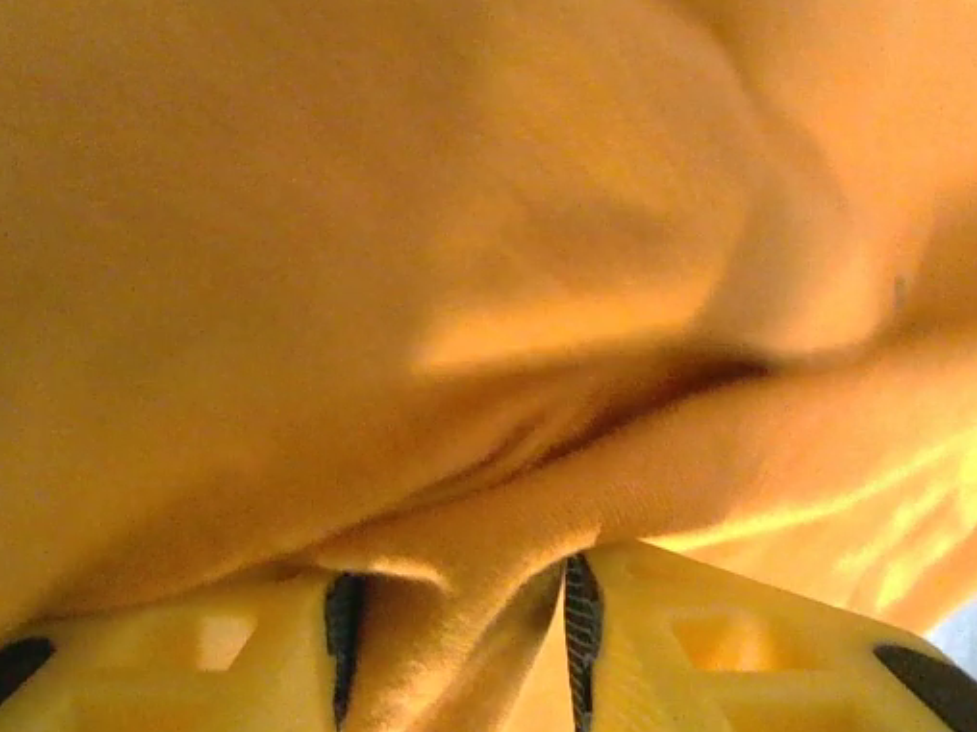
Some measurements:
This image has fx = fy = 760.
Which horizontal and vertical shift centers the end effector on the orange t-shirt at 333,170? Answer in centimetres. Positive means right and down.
(-1.1, -5.2)
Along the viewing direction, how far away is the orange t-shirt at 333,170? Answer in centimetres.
6.6
